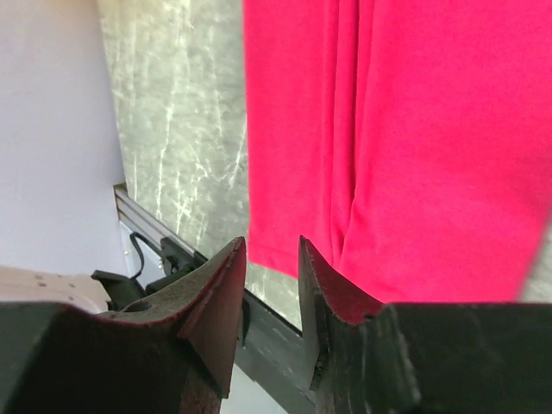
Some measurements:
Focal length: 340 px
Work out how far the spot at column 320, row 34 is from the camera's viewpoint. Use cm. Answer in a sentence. The distance from the camera to the spot at column 320, row 34 is 21.7 cm.
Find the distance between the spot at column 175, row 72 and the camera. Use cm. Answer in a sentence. The spot at column 175, row 72 sits 36.9 cm from the camera.
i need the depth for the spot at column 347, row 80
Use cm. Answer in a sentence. The estimated depth of the spot at column 347, row 80 from the camera is 20.9 cm.
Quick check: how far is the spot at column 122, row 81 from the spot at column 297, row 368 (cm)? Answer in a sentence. Measured point to point, the spot at column 122, row 81 and the spot at column 297, row 368 are 44.4 cm apart.
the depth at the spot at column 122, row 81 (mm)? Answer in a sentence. Relative to the camera, the spot at column 122, row 81 sits at a depth of 481 mm.
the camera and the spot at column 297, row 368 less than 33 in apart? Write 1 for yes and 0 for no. 1
